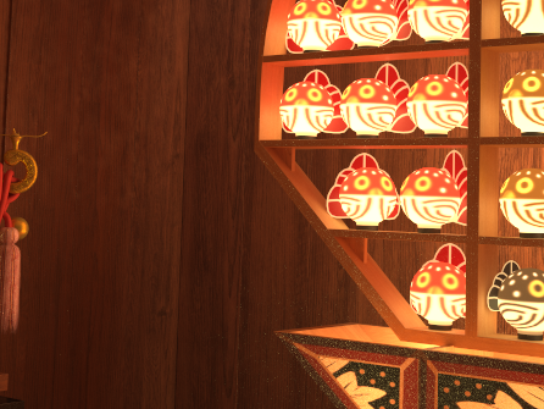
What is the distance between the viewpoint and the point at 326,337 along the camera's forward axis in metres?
2.52

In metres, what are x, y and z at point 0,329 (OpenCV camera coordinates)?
(-0.60, 0.27, 2.39)

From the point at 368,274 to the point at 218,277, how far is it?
1.12 metres

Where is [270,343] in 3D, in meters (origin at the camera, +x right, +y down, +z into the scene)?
(-0.01, 0.44, 3.53)

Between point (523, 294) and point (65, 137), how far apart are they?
1.56 metres

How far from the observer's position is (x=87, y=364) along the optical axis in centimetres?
342

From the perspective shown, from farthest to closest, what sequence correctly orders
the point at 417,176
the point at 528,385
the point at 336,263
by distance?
the point at 336,263 → the point at 417,176 → the point at 528,385

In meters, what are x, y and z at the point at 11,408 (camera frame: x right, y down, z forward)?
(-0.59, 0.46, 2.48)

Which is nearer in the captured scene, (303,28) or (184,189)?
(303,28)

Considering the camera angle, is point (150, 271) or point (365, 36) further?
point (150, 271)

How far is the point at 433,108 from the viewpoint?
2498mm

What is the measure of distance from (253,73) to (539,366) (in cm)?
168

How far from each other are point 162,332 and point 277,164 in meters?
1.15

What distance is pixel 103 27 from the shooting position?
3422 mm

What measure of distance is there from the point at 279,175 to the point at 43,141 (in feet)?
2.83

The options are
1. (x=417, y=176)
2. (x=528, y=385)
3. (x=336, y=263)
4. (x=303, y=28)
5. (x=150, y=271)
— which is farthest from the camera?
(x=150, y=271)

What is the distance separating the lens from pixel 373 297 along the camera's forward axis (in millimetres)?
2591

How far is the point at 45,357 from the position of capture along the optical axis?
3273 millimetres

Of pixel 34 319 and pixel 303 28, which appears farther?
pixel 34 319

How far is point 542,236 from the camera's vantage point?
2.41 meters

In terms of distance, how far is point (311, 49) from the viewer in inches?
108

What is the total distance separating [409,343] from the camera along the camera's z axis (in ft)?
9.08

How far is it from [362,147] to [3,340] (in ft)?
4.01
